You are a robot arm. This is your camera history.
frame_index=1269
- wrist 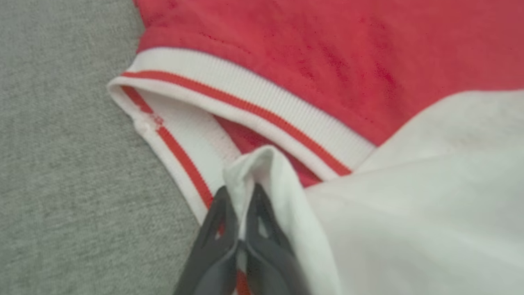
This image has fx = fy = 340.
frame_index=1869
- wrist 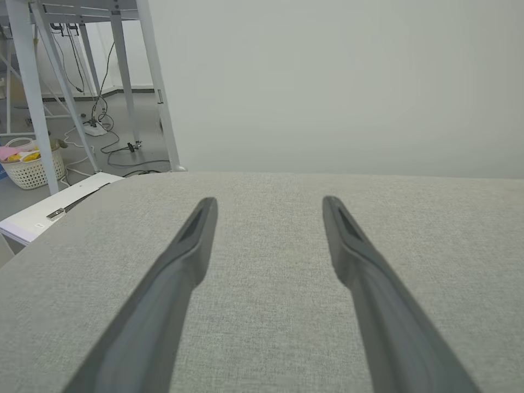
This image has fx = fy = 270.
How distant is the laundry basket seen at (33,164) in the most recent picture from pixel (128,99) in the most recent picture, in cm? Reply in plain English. A straight line from pixel (128,99) in the most recent picture to the laundry basket seen at (33,164) in the most recent picture would be 56.9 cm long.
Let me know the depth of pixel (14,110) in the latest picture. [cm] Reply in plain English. Relative to the camera, pixel (14,110) in the latest picture sits at a depth of 209.2 cm.
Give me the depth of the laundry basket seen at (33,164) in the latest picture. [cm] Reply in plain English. From where the picture was taken, the laundry basket seen at (33,164) in the latest picture is about 116.5 cm away.
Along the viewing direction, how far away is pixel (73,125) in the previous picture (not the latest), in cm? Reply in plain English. The distance from the camera to pixel (73,125) in the previous picture (not the latest) is 10.8 cm.
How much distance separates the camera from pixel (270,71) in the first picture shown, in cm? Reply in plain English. Pixel (270,71) in the first picture shown lies at roughly 11.1 cm from the camera.
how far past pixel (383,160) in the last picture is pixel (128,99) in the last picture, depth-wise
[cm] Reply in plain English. How much farther pixel (128,99) in the last picture is than pixel (383,160) in the last picture from the camera: 77.5 cm.
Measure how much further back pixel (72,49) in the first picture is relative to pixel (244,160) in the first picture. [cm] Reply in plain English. The range offset of pixel (72,49) in the first picture beyond pixel (244,160) in the first picture is 3.1 cm.
